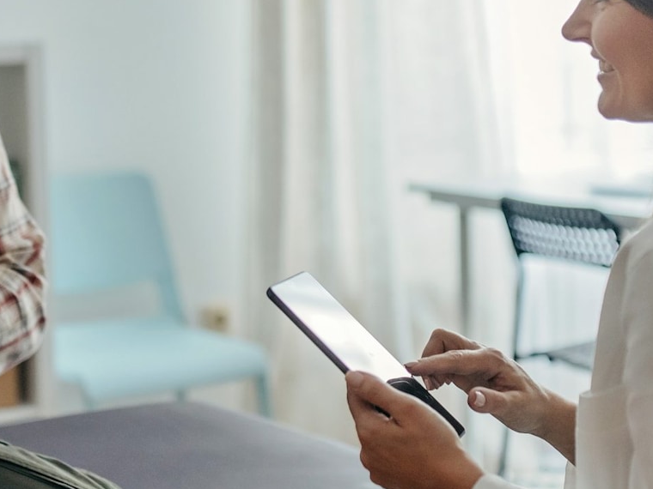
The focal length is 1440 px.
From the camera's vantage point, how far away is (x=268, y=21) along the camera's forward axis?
3.79m

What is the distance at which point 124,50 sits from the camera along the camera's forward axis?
12.5 ft

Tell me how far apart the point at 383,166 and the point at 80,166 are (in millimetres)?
800

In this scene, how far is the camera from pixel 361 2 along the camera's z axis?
143 inches

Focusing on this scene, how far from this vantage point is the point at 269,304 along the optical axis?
155 inches

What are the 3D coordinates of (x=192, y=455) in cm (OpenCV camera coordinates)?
(-17, 27, 185)

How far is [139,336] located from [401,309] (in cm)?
69

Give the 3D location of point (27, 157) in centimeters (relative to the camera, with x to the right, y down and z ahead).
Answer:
(-57, -17, 273)

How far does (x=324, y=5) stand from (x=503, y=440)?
1.17 meters

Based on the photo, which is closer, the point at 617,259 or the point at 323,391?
the point at 617,259

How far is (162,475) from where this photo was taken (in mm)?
1763

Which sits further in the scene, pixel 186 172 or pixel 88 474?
pixel 186 172

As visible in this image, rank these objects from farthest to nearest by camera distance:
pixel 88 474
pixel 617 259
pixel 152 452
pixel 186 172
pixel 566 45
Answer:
pixel 186 172 > pixel 566 45 > pixel 152 452 > pixel 88 474 > pixel 617 259

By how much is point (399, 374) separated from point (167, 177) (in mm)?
2738

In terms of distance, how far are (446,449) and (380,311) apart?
2626 millimetres

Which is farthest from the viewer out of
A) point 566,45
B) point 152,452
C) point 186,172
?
point 186,172

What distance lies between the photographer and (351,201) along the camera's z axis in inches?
148

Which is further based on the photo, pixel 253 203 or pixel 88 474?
pixel 253 203

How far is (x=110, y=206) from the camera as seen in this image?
12.1 ft

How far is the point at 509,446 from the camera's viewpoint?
137 inches

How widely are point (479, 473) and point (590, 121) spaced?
2.43m

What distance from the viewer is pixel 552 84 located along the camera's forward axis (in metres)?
3.45

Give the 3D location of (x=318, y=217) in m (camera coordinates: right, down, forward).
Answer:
(-0.02, -0.07, 3.74)
